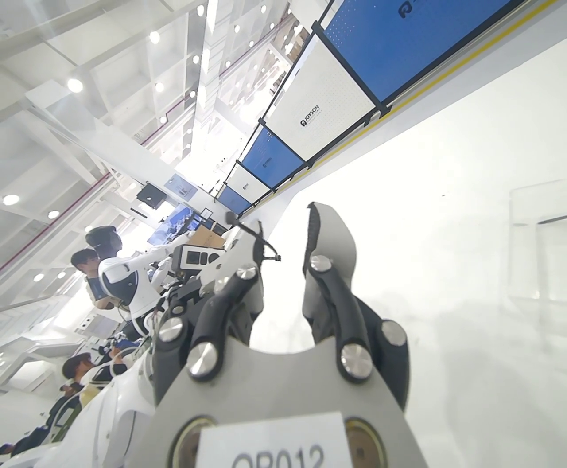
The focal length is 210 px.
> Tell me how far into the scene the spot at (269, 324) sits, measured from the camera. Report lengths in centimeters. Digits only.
38.7
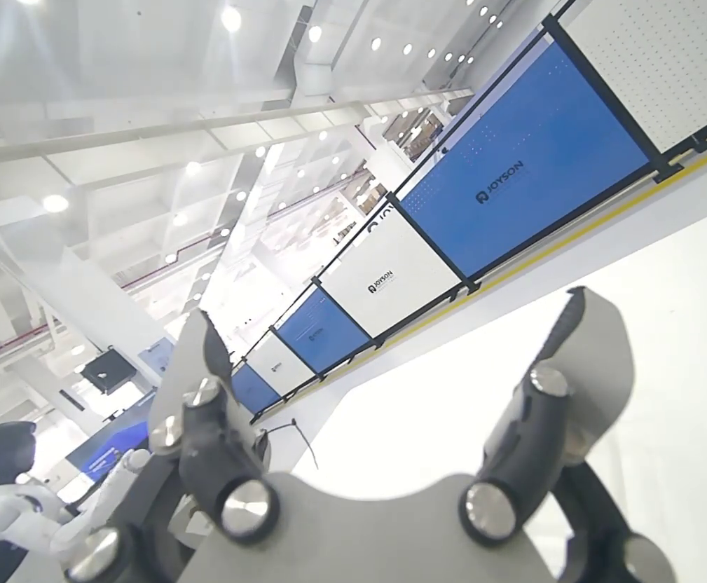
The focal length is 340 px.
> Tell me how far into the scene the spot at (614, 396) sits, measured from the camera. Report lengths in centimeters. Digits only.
7.0
